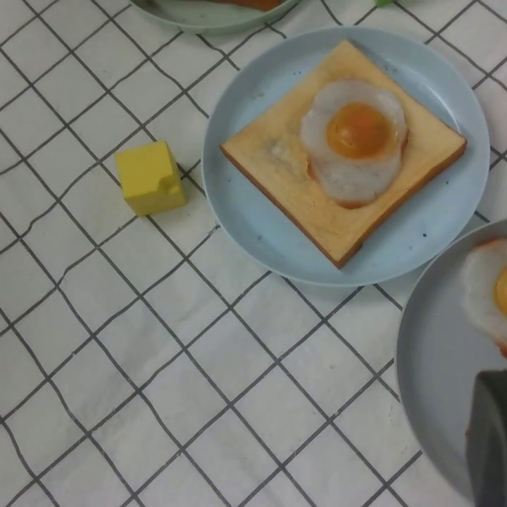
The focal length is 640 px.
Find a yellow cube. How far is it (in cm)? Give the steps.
Pixel: (146, 164)
Endpoints: (141, 146), (158, 212)
Span in pixels = √((158 - 141)² + (212 - 146)²) = 68 px
Real span ≈ 4.5 cm
Depth = focal length · real span / span in pixels = 640 · 4.5 / 68 = 42.4 cm
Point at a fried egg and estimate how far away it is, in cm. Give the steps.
Pixel: (353, 131)
Endpoints: (300, 134), (401, 152)
Span in pixels = √((401 - 300)² + (152 - 134)²) = 103 px
Real span ≈ 6.7 cm
Depth = focal length · real span / span in pixels = 640 · 6.7 / 103 = 41.6 cm
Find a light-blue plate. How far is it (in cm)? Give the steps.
Pixel: (422, 227)
Endpoints: (203, 156), (489, 156)
Span in pixels = 489 - 203 = 286 px
Real span ≈ 18.8 cm
Depth = focal length · real span / span in pixels = 640 · 18.8 / 286 = 42.1 cm
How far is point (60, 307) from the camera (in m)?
0.43
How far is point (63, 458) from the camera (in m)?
0.40
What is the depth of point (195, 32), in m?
0.48
